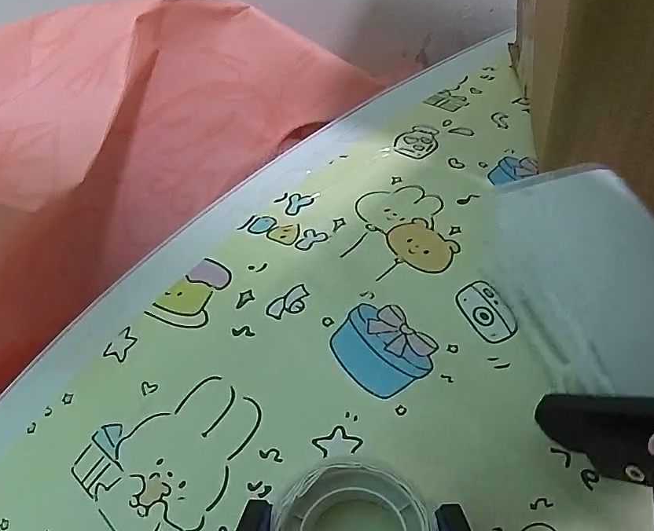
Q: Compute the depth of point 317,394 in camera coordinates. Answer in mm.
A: 142 millimeters from the camera.
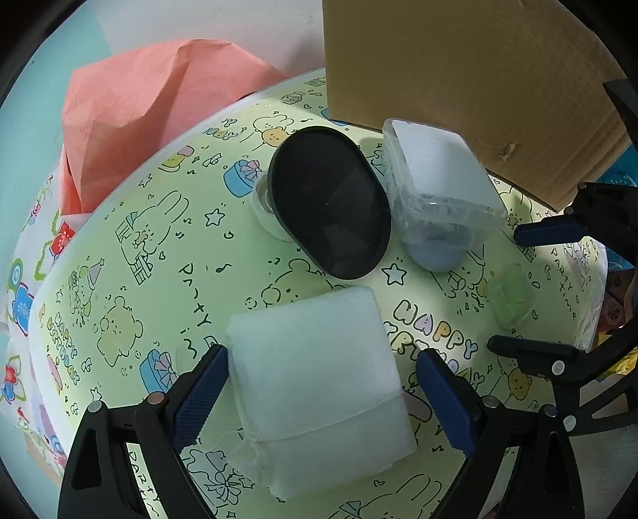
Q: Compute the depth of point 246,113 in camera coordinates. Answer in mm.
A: 164 millimeters from the camera.
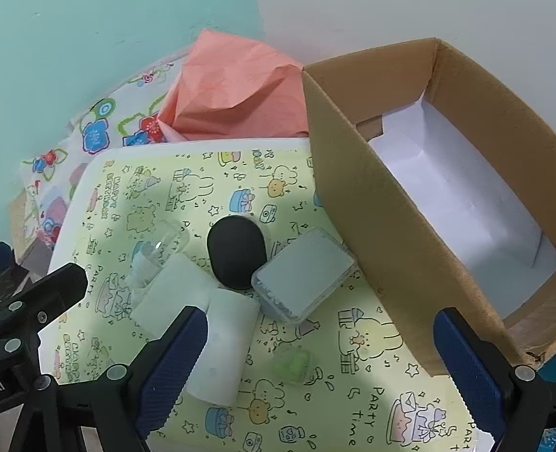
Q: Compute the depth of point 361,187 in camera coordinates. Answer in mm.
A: 183 millimeters from the camera.
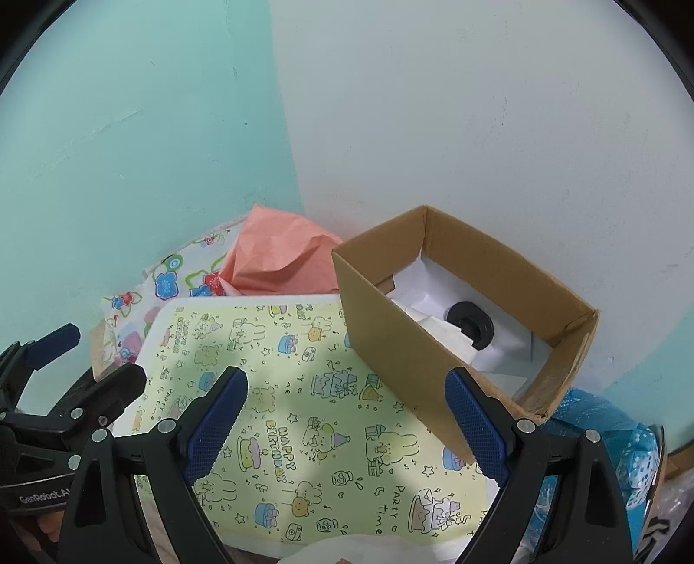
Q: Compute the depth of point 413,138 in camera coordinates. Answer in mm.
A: 322 millimeters from the camera.
